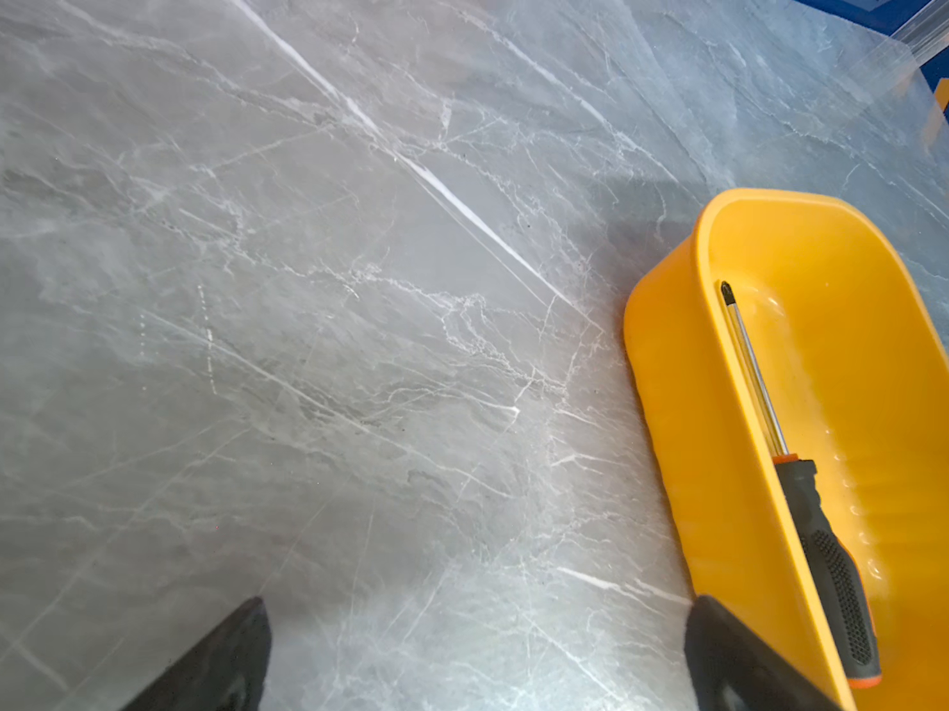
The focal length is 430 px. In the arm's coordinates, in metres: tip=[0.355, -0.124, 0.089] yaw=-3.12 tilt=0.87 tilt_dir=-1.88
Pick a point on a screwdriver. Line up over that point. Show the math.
Screwdriver: at (832, 567)
Going straight down, the gripper lands at: (407, 592)
Gap right in the image ≈ 0.199 m
Gap up in the image ≈ 0.004 m
Image right, in the arm's axes = (cos(yaw), sin(yaw)) = (cos(-3.12), sin(-3.12)) = (-1.000, -0.022)
Image up, in the arm's axes = (-sin(yaw), cos(yaw)) = (0.022, -1.000)
Move = gap right * image right + gap up * image up = 0.199 * (-1.000, -0.022) + 0.004 * (0.022, -1.000) = (-0.199, -0.008) m
New position = tip + move = (0.355, -0.124) + (-0.199, -0.008) = (0.156, -0.132) m
Length of the move = sqrt((-0.199)^2 + (-0.008)^2) = 0.199 m
Already lined up (within 0.02 m)? 0.199 >= 0.02, so no
